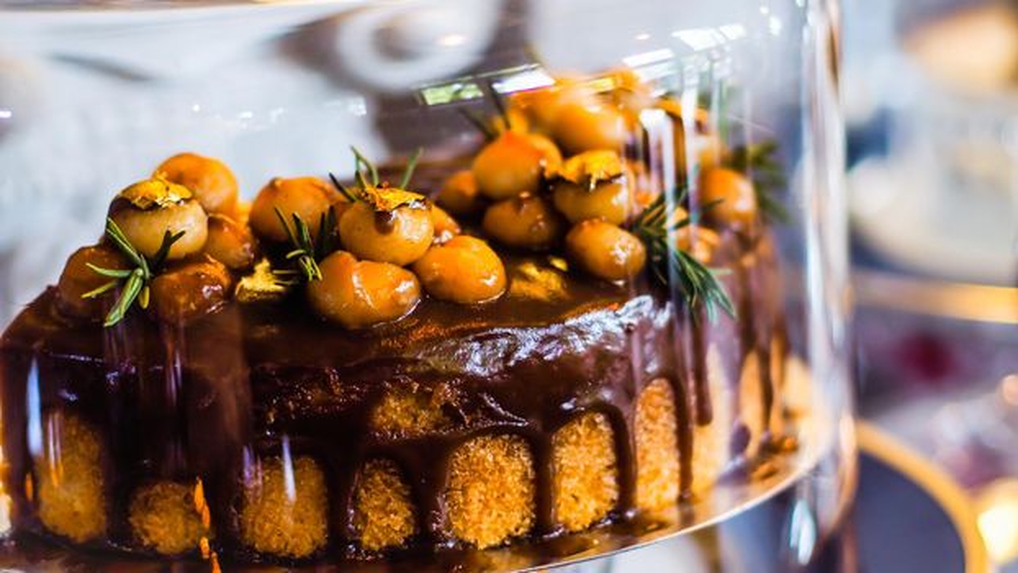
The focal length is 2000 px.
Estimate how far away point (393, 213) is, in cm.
51.4
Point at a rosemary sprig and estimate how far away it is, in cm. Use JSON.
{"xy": [680, 259], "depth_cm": 55.7}
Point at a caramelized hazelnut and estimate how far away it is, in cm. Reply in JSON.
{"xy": [362, 292], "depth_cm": 51.2}
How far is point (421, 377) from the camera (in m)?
0.517
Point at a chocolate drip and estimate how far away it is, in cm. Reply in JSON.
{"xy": [699, 367], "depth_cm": 56.3}
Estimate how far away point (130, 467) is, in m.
0.526
